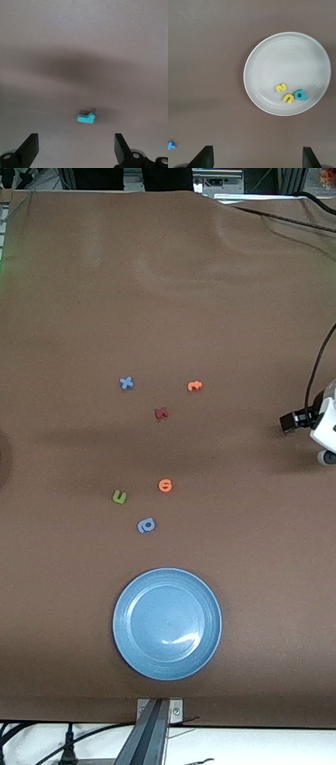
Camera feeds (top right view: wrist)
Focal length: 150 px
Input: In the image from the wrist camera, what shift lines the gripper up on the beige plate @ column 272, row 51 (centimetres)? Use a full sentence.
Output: To face the beige plate @ column 272, row 51 head-on, the hand should translate 1.9 centimeters to the right and 13.4 centimeters up.
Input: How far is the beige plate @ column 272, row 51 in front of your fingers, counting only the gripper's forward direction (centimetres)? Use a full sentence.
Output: In the pointing direction, the distance still to close between the jaws and the beige plate @ column 272, row 51 is 18.8 centimeters.
